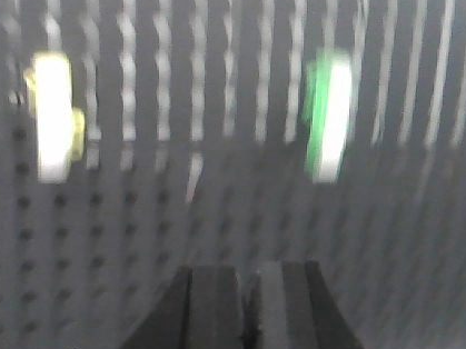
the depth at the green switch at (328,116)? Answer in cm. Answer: 27.5 cm or so.
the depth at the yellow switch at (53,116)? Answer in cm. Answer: 24.1 cm or so.
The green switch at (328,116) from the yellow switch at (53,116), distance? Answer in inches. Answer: Roughly 5.1 in.
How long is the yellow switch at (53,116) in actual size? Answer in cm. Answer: It measures roughly 6.0 cm.
